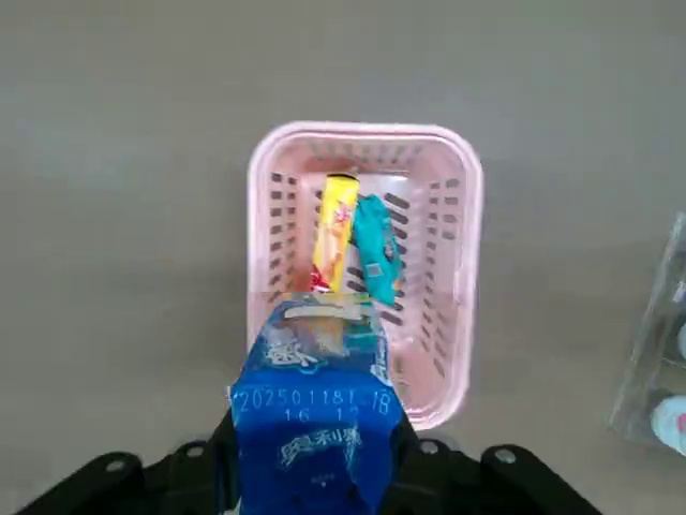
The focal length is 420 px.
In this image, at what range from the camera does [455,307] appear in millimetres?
377

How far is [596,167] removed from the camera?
493 millimetres

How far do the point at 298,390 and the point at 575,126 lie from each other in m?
0.502

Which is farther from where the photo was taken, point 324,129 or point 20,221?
point 20,221

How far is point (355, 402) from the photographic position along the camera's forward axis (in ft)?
0.405

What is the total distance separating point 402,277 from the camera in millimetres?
503

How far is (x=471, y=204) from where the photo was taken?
1.162 ft

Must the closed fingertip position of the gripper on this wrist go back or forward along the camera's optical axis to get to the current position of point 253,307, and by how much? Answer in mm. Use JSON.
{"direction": "forward", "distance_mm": 216}

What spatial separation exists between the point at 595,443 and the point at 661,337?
16.1cm

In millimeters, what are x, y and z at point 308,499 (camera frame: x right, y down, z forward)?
(-11, 72, 123)

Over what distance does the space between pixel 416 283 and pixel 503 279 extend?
0.109 meters

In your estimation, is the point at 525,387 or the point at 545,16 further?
the point at 525,387

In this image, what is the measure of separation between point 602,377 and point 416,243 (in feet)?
0.978

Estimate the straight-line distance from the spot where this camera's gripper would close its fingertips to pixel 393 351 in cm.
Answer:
37.9

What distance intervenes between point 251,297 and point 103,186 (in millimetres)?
286

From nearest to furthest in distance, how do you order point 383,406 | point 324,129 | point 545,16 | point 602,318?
1. point 383,406
2. point 324,129
3. point 545,16
4. point 602,318

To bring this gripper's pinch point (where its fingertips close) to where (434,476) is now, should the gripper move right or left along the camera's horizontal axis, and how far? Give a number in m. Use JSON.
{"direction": "right", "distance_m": 0.029}

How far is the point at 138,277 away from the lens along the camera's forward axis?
1.727ft

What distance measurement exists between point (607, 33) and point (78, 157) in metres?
0.642

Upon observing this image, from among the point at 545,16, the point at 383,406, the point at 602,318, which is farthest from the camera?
the point at 602,318

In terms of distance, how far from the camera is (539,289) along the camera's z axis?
516 mm

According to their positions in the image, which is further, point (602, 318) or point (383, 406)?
point (602, 318)

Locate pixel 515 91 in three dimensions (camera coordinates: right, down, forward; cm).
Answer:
(20.0, -19.6, 48.3)

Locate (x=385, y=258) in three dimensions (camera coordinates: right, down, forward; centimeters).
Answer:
(4.6, -0.2, 46.7)

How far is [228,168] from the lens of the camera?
505 mm

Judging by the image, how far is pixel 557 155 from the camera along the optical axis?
49.2 centimetres

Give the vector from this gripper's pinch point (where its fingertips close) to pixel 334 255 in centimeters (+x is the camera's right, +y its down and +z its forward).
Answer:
(-0.1, -5.8, 26.3)
